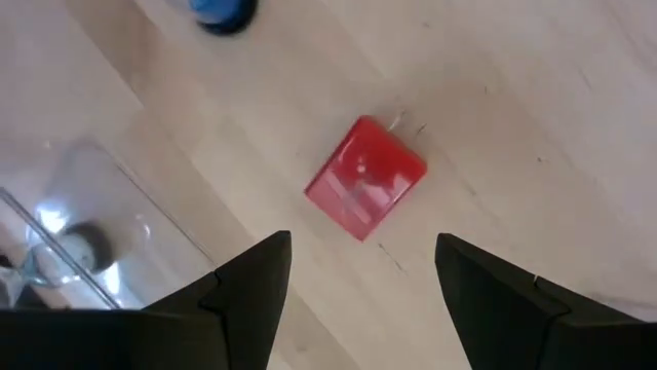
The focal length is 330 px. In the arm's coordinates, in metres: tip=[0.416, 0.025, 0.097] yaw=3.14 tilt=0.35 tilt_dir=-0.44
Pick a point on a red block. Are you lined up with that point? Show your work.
Red block: at (364, 190)
Spot straight below the gripper: (394, 197)
Error right in the image ≈ -0.016 m
Error up in the image ≈ 0.003 m
Image right, in the arm's axes = (cos(yaw), sin(yaw)) = (cos(3.14), sin(3.14)) = (-1.000, 0.002)
Image up, in the arm's axes = (-sin(yaw), cos(yaw)) = (-0.002, -1.000)
Move = error right × image right + error up × image up = -0.016 × (-1.000, 0.002) + 0.003 × (-0.002, -1.000) = (0.016, -0.003) m
Goal = tip + move = (0.416, 0.025) + (0.016, -0.003) = (0.432, 0.022) m
Distance to move = √(0.016² + (-0.003)²) = 0.016 m
Lined up (within 0.02 m)? 0.016 < 0.02, so yes
